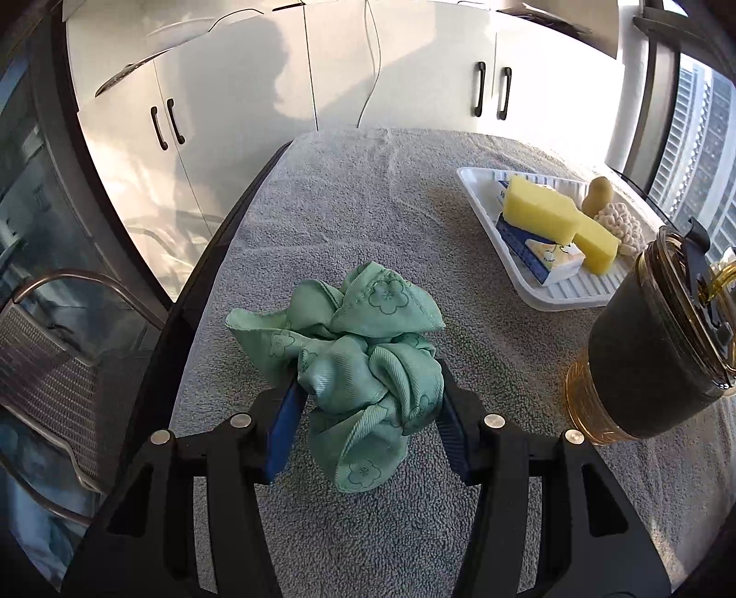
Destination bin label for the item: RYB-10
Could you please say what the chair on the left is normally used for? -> Sitting on
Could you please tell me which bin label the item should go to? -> RYB-10
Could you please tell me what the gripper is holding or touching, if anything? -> A crumpled green cloth
distance camera the crumpled green cloth at (359,349)
Measure in cm. A rough figure will do. Number only. -> 10
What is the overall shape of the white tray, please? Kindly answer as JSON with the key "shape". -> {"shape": "rectangular"}
